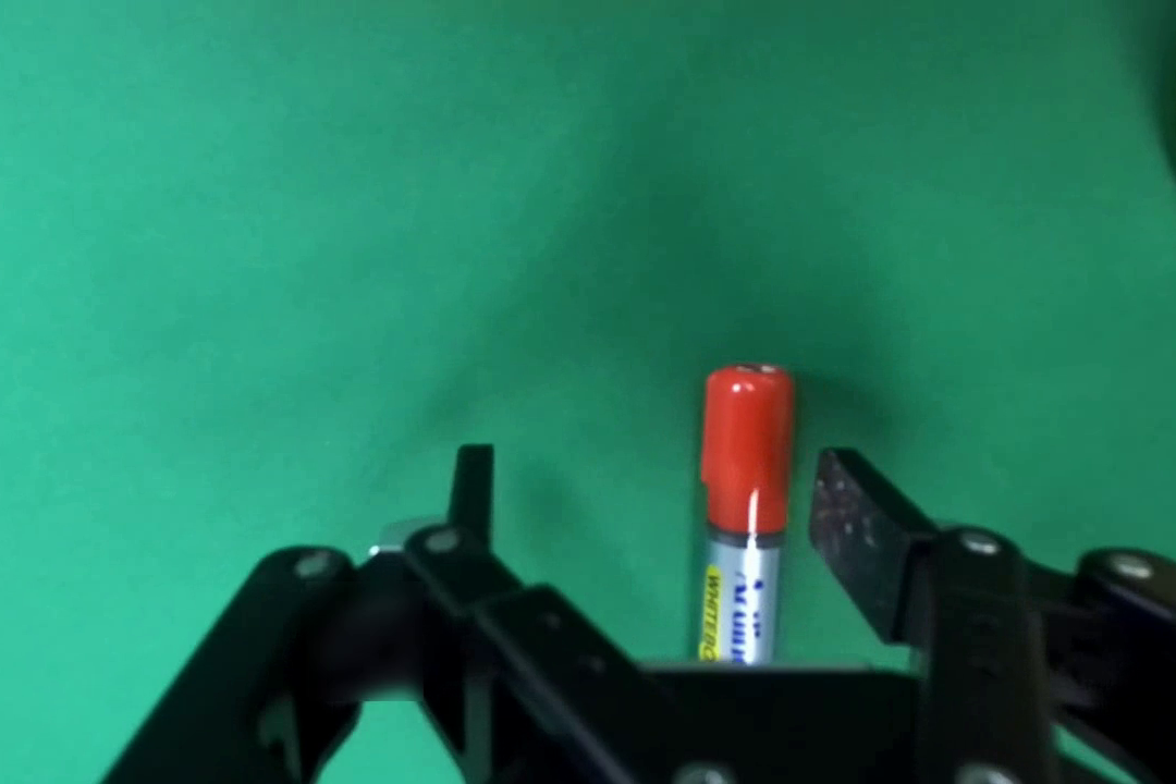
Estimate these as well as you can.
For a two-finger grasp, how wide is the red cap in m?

0.019 metres

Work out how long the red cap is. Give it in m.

0.037 metres

